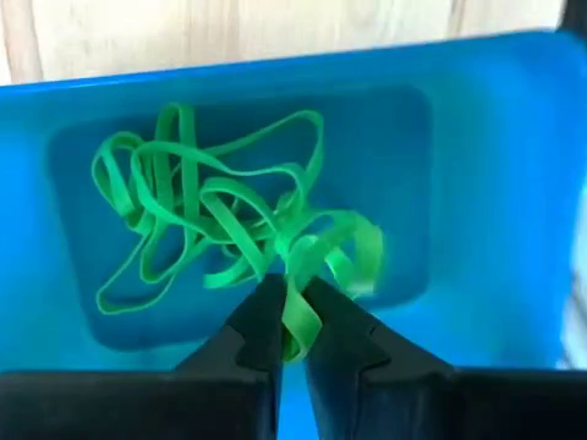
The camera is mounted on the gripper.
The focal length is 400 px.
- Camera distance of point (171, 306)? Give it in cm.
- Roughly 18.0 cm from the viewpoint.
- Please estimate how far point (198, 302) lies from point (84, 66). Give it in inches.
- Close to 4.3 in.
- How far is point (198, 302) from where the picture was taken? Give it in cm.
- Looks like 18.2 cm.
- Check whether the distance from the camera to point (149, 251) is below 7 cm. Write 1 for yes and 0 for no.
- 0
